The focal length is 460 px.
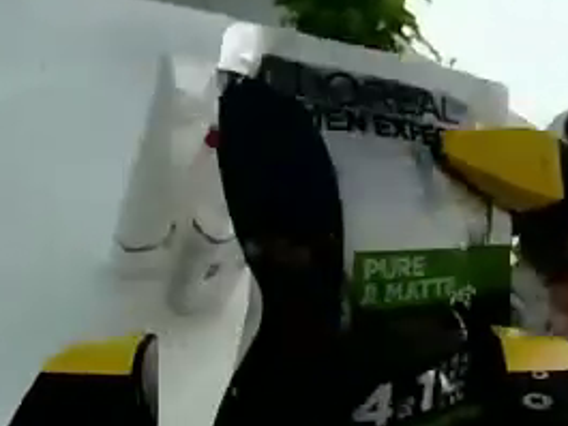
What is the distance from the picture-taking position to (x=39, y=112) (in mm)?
464

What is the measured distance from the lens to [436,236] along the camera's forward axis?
0.14 metres

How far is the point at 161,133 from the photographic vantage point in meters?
0.28

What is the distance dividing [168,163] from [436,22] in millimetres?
2226

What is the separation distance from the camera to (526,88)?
193.7cm

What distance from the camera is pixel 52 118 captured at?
18.43 inches

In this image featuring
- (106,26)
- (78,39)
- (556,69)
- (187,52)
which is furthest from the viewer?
(556,69)

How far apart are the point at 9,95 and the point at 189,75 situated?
0.34m

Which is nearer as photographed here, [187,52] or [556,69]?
[187,52]

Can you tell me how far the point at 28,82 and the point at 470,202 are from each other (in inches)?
21.83

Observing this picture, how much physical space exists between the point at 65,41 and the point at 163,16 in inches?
18.69

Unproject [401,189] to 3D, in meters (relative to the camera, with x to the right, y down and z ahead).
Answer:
(0.036, -0.007, 0.134)

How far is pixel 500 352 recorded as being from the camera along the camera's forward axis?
9.7 centimetres

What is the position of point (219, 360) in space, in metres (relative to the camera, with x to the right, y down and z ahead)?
(-0.047, 0.110, 0.320)

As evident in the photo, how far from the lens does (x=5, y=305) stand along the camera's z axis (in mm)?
264

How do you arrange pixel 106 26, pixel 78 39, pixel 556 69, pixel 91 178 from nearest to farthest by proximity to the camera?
pixel 91 178, pixel 78 39, pixel 106 26, pixel 556 69

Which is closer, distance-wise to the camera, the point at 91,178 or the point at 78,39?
the point at 91,178

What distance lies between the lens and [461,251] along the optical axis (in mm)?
140

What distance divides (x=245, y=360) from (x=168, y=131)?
0.637 ft

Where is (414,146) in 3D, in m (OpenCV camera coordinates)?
(0.041, -0.020, 0.137)

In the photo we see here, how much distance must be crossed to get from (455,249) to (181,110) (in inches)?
7.65

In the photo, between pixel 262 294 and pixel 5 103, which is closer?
pixel 262 294

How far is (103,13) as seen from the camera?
87.1cm
